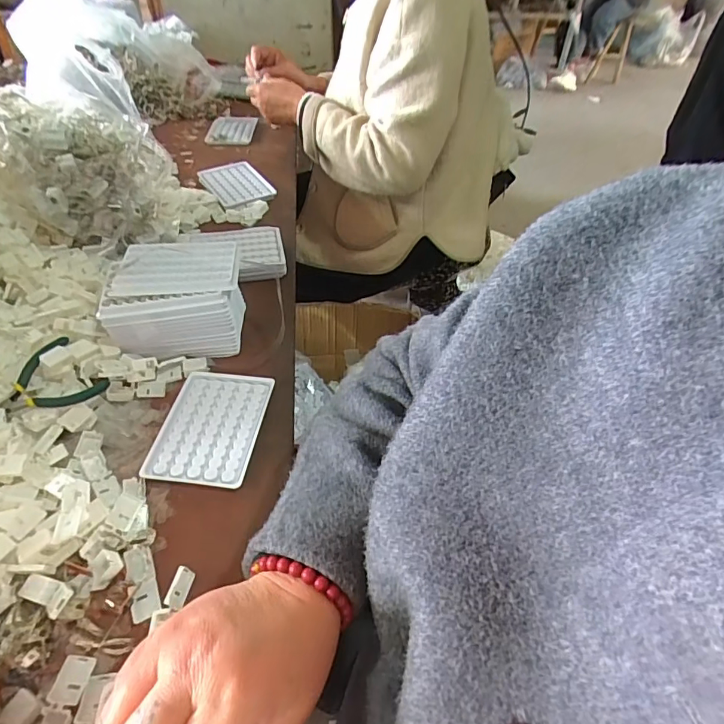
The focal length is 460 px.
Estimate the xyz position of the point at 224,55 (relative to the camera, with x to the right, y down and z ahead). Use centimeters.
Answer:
(-47.6, -105.8, 159.8)

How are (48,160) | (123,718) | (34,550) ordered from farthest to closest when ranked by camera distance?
(48,160) > (34,550) > (123,718)

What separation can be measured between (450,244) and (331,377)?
1.359 ft

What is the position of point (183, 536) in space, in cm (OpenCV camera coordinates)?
(-14.8, 14.5, 38.5)

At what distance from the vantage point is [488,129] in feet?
3.355

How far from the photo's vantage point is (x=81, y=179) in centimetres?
58.1

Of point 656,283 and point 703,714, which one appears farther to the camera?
point 656,283

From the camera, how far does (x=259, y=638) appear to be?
218mm

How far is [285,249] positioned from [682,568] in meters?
0.617

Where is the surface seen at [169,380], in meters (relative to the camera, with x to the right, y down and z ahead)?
(-0.210, 0.020, 0.506)

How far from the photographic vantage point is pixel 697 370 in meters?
0.182

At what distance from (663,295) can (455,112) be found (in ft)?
2.687

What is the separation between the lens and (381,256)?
103.4 cm

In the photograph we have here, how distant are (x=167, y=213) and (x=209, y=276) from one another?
300 millimetres

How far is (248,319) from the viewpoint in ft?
1.937

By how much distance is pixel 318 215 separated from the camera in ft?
3.299

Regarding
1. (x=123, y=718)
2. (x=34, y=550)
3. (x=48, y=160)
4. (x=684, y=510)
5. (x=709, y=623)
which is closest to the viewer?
(x=709, y=623)

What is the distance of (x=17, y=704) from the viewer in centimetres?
29.8

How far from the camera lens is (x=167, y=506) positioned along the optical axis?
40.4 centimetres

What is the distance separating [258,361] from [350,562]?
0.304 meters

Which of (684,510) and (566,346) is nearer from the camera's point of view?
(684,510)

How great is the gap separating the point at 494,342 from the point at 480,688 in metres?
0.155

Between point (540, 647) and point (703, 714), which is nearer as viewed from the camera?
point (703, 714)
